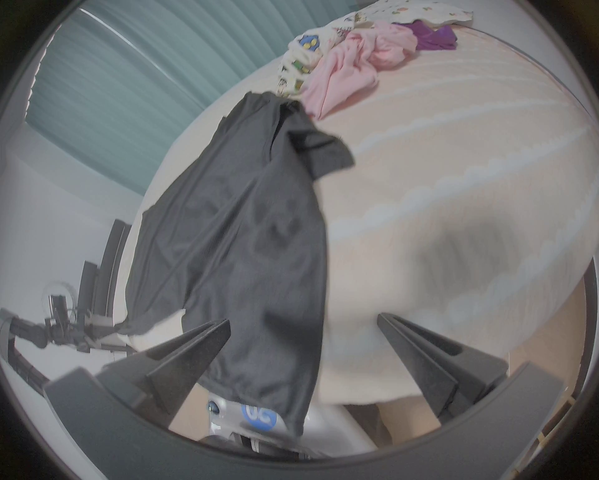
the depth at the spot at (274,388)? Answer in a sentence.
From where the picture was taken, the spot at (274,388) is about 3.6 inches away.

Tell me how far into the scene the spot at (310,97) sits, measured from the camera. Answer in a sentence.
The spot at (310,97) sits 6.6 inches from the camera.

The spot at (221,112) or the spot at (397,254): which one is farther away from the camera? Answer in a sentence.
Comparing how far the spot at (221,112) and the spot at (397,254) are from the camera, the farther is the spot at (221,112).

